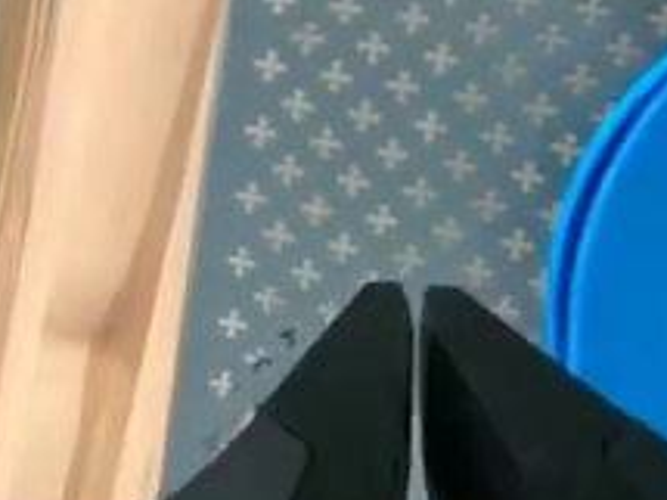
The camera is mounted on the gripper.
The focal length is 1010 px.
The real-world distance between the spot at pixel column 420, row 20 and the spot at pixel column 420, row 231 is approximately 4.9 centimeters.
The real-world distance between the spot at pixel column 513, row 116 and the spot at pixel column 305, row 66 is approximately 5.0 centimeters.
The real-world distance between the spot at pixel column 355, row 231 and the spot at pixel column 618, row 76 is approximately 7.0 centimeters.
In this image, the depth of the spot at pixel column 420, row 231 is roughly 23.7 centimeters.
